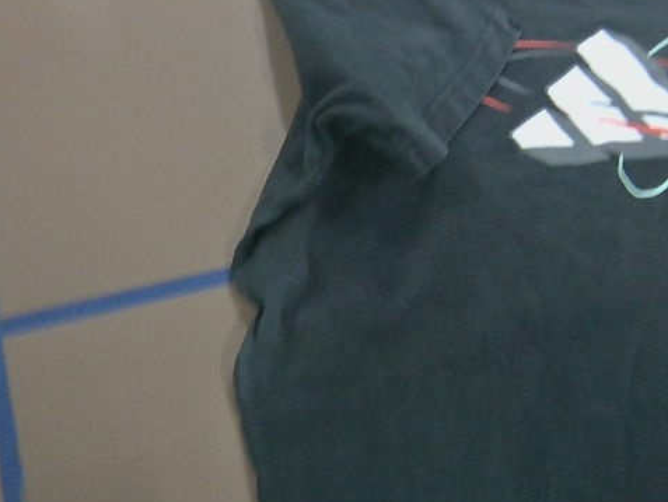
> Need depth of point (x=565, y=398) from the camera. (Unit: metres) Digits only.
0.341
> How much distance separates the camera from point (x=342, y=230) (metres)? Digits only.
0.372
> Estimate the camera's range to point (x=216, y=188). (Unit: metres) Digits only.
0.376
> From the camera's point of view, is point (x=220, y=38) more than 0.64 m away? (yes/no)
No
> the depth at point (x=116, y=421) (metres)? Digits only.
0.310
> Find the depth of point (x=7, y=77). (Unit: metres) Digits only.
0.391
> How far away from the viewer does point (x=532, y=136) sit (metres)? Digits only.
0.418
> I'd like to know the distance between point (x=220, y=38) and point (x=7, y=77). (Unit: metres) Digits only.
0.128
